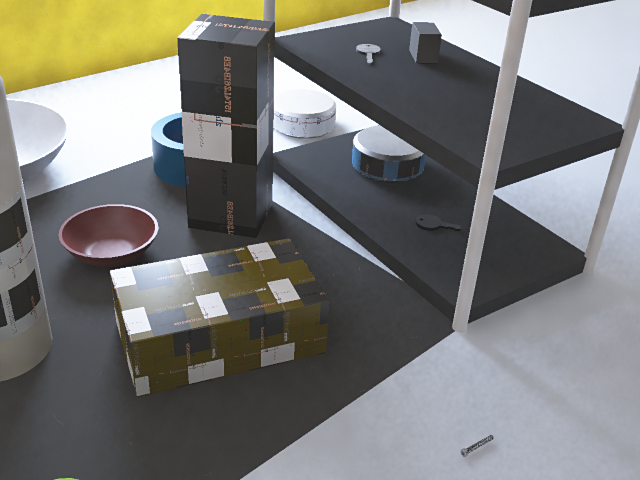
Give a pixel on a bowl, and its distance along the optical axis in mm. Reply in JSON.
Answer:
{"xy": [108, 234], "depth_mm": 796}

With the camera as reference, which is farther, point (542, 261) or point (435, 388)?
point (542, 261)

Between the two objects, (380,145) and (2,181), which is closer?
(2,181)

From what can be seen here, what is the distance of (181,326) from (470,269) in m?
0.246

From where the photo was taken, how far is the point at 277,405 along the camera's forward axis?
61.9 centimetres

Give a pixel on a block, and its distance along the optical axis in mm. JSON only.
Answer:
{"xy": [425, 42], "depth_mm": 797}

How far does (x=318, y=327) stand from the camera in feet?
2.136

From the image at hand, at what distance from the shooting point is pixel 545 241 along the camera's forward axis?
2.630ft

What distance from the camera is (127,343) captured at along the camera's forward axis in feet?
2.015

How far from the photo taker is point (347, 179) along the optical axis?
88.8 cm

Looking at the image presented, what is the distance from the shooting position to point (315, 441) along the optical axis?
591mm

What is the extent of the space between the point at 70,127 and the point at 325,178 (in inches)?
13.89

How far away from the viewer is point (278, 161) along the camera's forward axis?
0.916m

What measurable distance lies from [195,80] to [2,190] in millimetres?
233

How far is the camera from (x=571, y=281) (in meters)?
0.776

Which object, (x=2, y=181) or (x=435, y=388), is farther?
(x=435, y=388)

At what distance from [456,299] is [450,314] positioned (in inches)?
0.58

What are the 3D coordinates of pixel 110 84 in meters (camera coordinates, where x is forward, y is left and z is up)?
(1.118, 0.300, 0.222)

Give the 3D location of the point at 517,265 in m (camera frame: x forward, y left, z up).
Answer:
(0.764, -0.193, -0.025)
